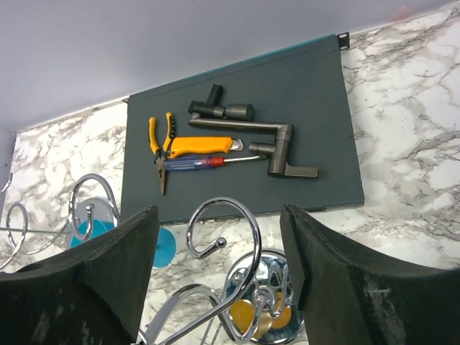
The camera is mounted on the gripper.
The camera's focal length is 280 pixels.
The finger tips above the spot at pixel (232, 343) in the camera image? yep
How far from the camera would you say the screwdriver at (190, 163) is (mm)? 501 mm
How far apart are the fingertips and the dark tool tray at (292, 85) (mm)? 386 mm
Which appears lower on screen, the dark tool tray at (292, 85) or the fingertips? the fingertips
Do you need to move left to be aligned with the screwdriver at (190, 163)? yep
